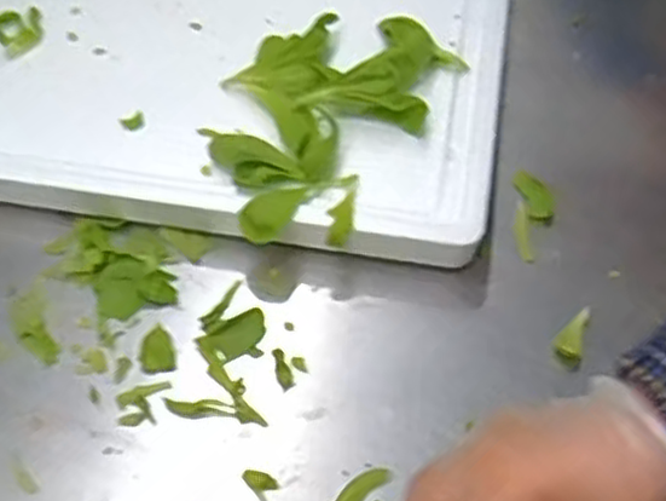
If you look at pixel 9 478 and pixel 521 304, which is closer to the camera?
pixel 9 478

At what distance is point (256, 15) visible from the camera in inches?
24.99

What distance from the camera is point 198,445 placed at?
48.6 cm

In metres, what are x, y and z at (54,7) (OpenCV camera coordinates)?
(-0.210, -0.183, 0.635)

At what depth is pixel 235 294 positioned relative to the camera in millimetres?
540

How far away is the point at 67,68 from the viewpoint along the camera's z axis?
61.1cm

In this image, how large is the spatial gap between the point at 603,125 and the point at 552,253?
10.8 centimetres

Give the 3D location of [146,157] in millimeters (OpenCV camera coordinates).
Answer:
(-125, -62, 562)

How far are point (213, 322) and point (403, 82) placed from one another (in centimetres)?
20.6

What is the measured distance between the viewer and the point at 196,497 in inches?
18.52

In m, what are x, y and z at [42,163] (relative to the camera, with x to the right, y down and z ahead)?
(-0.191, -0.057, 0.548)

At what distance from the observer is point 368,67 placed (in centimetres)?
56.7

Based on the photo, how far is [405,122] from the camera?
56.3cm

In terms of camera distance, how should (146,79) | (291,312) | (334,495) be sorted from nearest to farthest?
(334,495) → (291,312) → (146,79)

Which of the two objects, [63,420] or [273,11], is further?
[273,11]

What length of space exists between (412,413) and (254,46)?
0.951 ft

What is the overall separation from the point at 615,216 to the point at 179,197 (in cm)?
29.1

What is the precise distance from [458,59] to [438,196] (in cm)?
11.2

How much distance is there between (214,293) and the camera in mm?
541

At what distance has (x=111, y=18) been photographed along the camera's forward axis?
0.64 metres

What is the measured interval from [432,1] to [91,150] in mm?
278

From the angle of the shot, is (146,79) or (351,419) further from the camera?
(146,79)

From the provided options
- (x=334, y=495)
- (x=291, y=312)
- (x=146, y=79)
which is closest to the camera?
(x=334, y=495)
